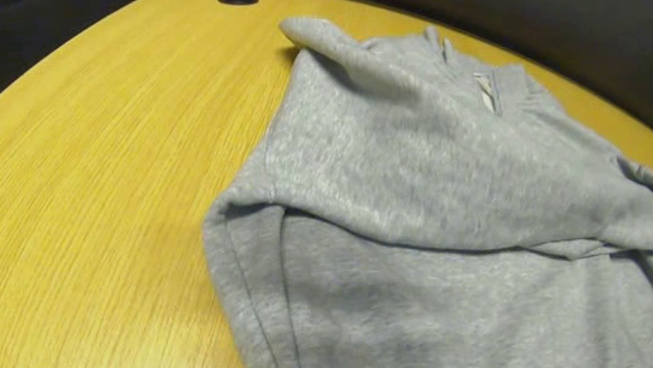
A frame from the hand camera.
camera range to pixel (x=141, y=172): 21.0 cm
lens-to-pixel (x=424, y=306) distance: 17.6 cm
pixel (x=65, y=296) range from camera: 14.9 cm
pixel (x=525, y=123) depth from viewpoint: 34.0 cm
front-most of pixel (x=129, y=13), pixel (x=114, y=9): Pixel (x=129, y=13)
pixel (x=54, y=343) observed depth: 13.1 cm
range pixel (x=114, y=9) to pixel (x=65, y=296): 49.6 cm
